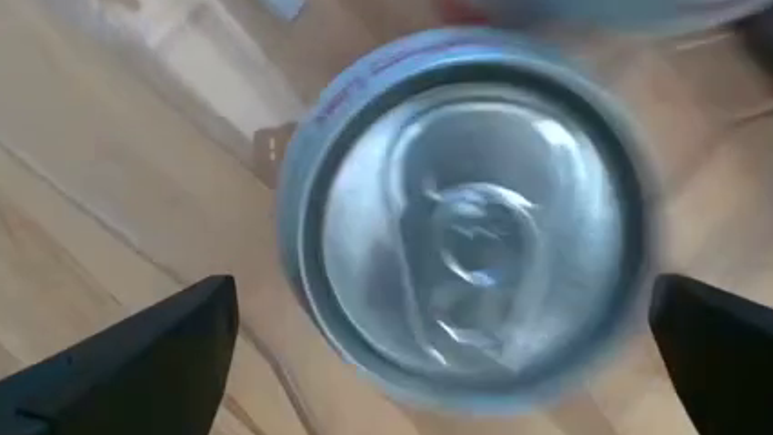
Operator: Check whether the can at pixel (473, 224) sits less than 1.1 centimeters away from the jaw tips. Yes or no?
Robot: No
